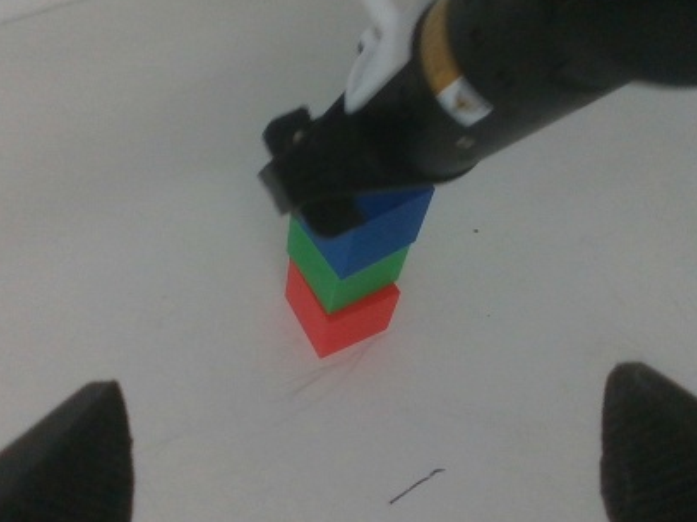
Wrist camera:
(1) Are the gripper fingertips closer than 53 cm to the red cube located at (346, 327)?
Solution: Yes.
